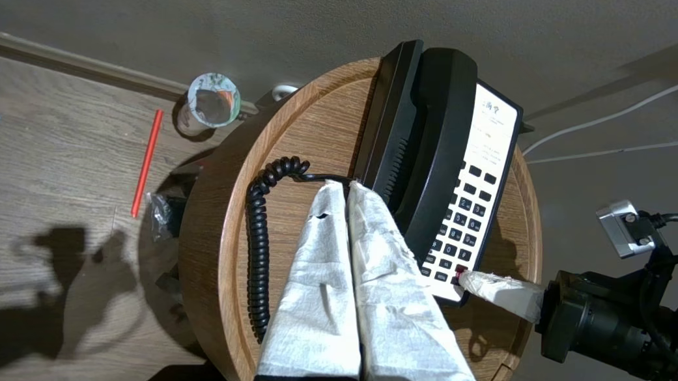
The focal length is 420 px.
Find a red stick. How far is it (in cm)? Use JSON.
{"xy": [146, 163], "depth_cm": 87.7}
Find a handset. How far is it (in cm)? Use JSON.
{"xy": [434, 141], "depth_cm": 32.9}
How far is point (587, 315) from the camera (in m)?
0.328
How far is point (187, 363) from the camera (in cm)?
92.2
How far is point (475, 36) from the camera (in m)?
0.508
